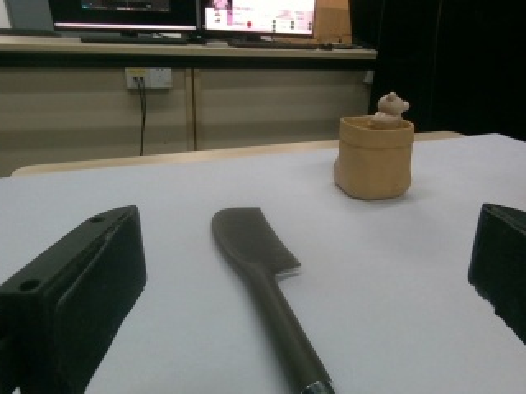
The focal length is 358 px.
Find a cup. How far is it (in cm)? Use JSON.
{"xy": [374, 155], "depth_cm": 35.9}
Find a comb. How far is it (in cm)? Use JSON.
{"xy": [265, 272], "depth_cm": 24.8}
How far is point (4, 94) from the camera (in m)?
1.222
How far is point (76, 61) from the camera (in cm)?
124.8
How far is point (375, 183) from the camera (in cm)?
37.2
